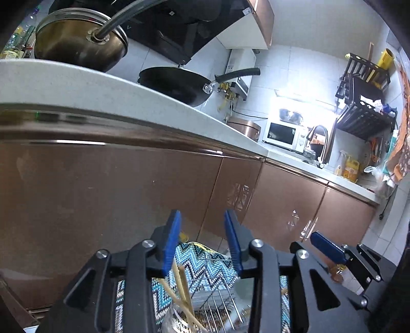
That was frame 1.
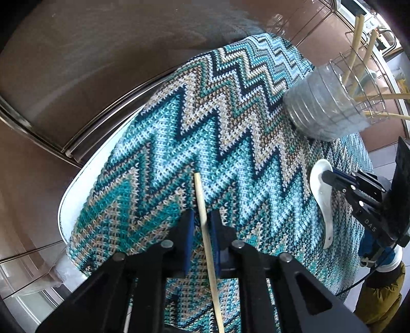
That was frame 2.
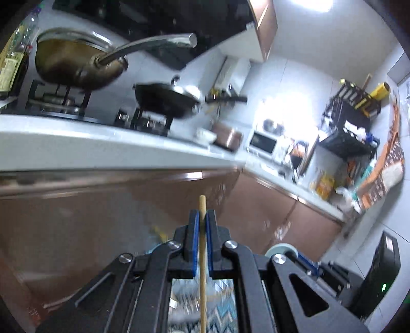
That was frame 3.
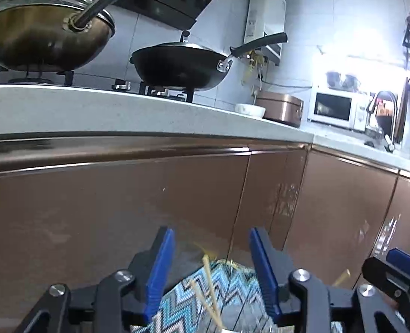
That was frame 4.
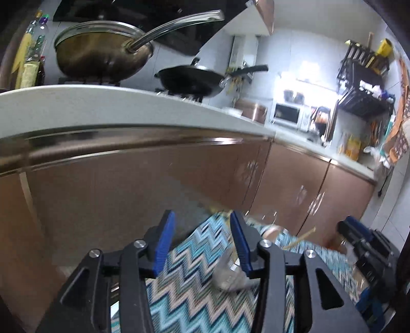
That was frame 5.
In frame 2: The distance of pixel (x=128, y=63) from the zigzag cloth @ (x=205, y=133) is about 4.3 inches.
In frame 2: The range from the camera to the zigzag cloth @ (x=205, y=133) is 5.3 inches.
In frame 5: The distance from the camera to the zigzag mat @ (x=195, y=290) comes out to 10.3 inches.
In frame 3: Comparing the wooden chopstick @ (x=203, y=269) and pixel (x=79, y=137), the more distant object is pixel (x=79, y=137).
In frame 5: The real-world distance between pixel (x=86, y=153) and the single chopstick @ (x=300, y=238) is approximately 14.5 inches.
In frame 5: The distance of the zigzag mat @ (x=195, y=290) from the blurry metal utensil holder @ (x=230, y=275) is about 3.4 inches.
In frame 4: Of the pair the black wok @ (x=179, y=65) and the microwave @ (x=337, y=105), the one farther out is the microwave.
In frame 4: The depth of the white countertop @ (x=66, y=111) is 7.5 inches.
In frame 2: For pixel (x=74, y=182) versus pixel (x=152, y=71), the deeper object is pixel (x=152, y=71).
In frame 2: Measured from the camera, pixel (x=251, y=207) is 5.3 inches away.
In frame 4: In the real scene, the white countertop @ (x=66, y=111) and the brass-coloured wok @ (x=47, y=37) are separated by 9.6 inches, point to point.
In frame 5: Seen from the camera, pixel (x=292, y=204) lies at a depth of 39.1 inches.
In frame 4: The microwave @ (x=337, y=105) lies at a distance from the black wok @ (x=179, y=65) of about 47.8 inches.
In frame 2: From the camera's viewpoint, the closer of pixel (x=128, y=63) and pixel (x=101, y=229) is pixel (x=101, y=229).
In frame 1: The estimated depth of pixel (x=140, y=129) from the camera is 7.8 inches.
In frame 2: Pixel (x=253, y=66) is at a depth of 7.0 inches.
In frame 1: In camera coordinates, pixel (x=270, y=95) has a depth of 54.7 inches.
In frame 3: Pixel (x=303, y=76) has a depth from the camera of 49.4 inches.
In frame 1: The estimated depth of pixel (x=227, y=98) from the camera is 53.2 inches.
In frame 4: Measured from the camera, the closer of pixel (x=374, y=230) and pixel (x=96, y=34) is pixel (x=96, y=34).
